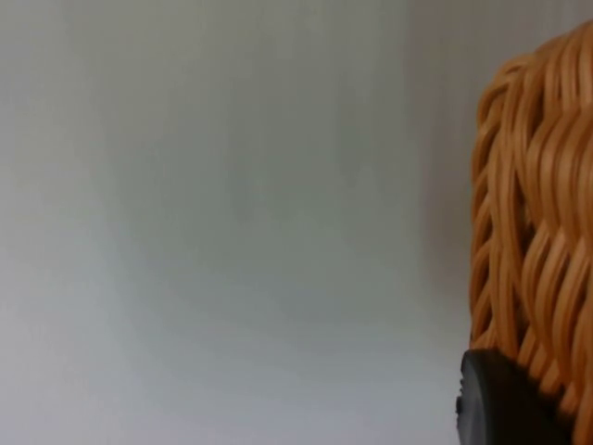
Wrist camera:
Q1. What is the direct line distance between the surface at (444, 289) and the surface at (314, 225)?
(1) 5 centimeters
(2) 7 centimeters
A1. 2

Q2. Estimate the camera's range to the surface at (425, 263).
(1) 91 centimeters
(2) 26 centimeters
(3) 14 centimeters
(4) 48 centimeters
A2. 2

Q3. Of the surface at (444, 289) and the surface at (162, 307), is the latter farther from the camera?
(1) No
(2) Yes
A3. 1

